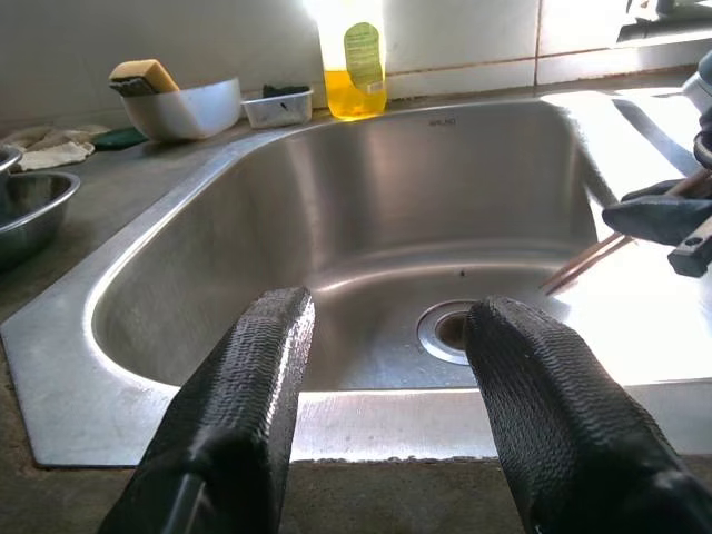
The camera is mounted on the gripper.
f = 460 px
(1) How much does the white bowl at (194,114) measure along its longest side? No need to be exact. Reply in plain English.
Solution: The estimated length of the white bowl at (194,114) is 119 mm.
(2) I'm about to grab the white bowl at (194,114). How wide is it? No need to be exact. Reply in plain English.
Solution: The real width of the white bowl at (194,114) is roughly 51 mm.
